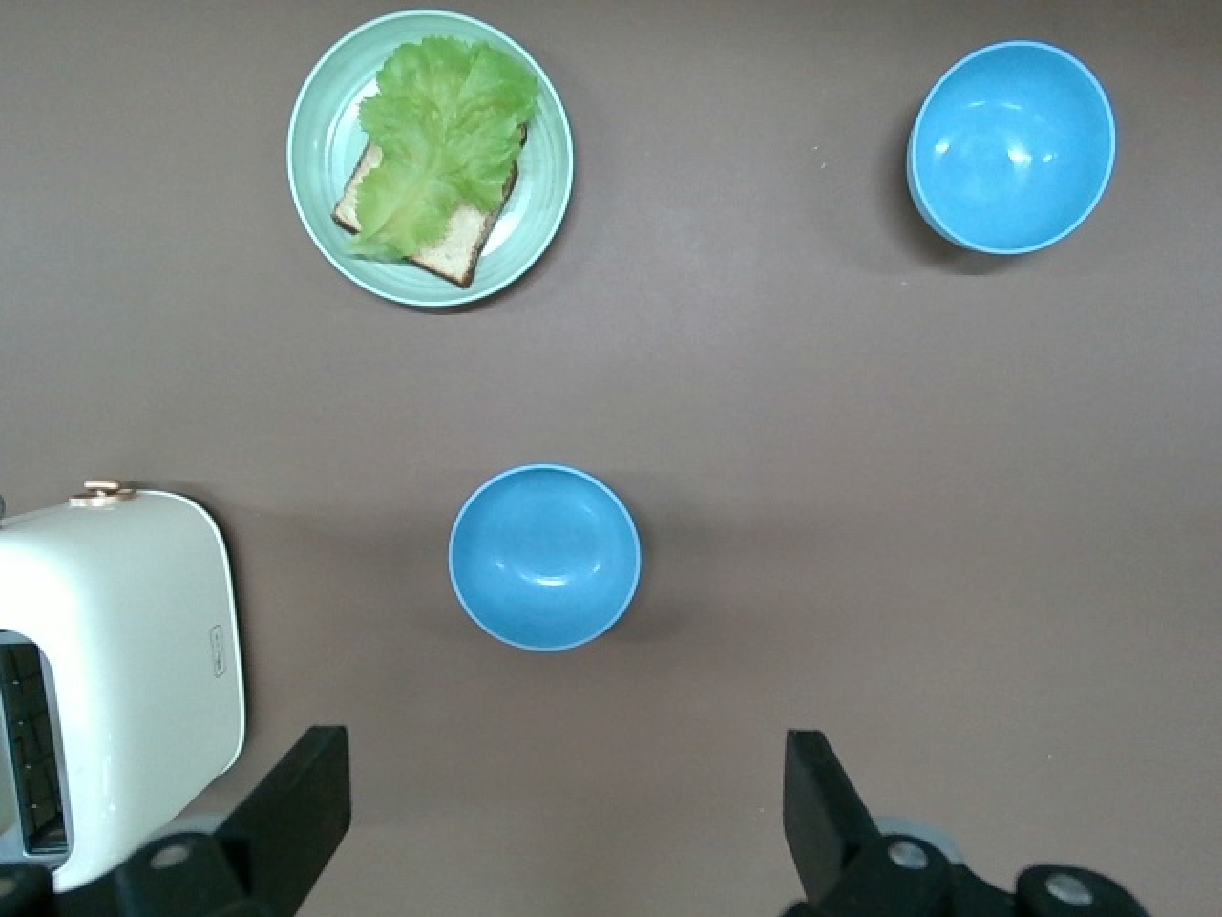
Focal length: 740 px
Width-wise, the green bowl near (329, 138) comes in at 200 mm.
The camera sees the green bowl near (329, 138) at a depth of 520 mm.
